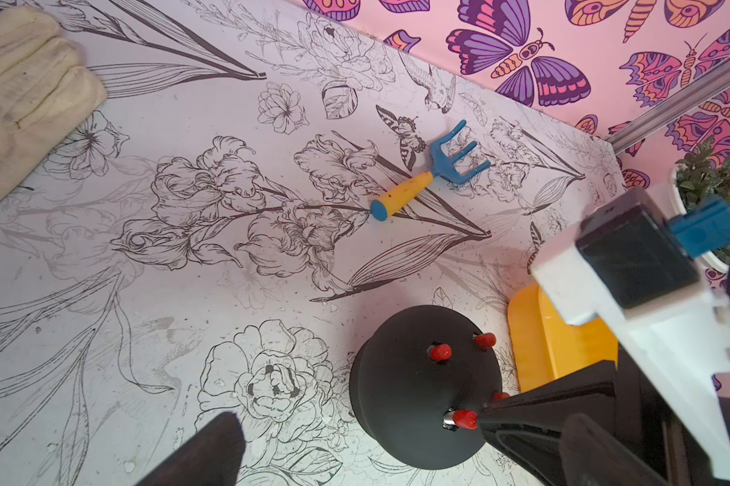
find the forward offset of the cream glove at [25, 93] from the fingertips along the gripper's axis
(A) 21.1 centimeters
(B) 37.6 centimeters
A

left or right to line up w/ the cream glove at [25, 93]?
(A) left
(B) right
A

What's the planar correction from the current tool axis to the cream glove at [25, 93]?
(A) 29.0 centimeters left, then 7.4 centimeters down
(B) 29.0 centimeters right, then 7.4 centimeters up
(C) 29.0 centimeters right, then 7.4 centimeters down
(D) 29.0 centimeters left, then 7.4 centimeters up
D

